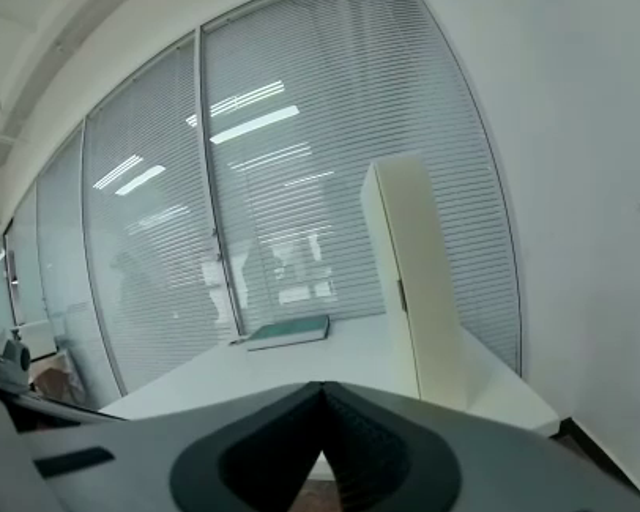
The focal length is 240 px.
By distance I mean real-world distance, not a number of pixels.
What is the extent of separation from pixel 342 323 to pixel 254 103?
3.177 feet

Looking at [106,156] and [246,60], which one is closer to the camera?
[246,60]

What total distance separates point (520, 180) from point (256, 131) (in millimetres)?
1017

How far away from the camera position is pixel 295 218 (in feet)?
2.91

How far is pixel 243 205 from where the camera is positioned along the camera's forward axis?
0.94 meters

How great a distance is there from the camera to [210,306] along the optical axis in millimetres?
989

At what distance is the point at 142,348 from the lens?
3.794 ft

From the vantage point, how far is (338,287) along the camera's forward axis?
0.86 m

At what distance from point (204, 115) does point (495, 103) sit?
1212 mm

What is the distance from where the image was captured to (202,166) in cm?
94.9

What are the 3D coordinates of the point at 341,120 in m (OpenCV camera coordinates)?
(0.079, -0.510, 0.832)

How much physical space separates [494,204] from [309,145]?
27.54 inches

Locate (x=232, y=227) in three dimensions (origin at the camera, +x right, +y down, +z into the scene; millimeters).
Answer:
(-359, -118, 950)

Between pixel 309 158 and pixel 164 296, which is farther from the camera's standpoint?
pixel 164 296

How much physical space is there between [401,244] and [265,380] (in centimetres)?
42.4

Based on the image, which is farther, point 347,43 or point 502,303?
point 347,43

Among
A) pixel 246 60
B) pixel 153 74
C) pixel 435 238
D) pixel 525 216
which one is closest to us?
pixel 435 238

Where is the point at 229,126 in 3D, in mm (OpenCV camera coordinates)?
(-396, -568, 944)

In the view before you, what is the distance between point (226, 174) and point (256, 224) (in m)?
0.27

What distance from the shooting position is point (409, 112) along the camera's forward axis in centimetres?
77.4

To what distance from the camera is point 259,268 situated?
0.93m

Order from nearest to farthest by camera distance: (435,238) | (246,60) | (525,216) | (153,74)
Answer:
(435,238)
(525,216)
(246,60)
(153,74)

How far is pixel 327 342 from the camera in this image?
66.0 cm
